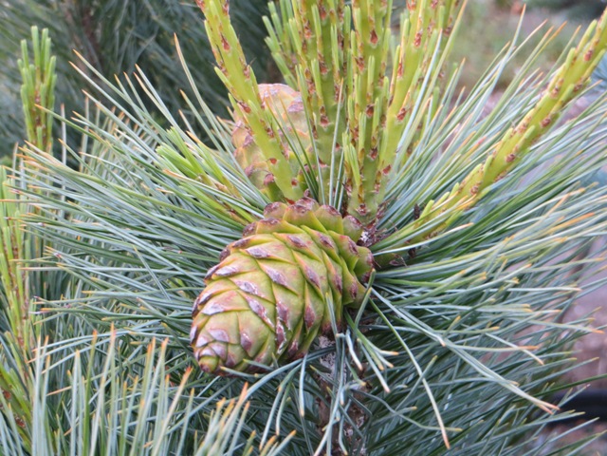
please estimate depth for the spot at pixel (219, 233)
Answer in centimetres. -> around 43.8 cm
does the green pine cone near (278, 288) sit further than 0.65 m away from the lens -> no
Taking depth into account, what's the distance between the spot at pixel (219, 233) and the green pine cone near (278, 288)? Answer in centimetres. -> around 6.6 cm
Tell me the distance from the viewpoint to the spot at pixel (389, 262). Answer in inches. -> around 16.9 in
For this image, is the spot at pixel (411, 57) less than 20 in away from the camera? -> yes
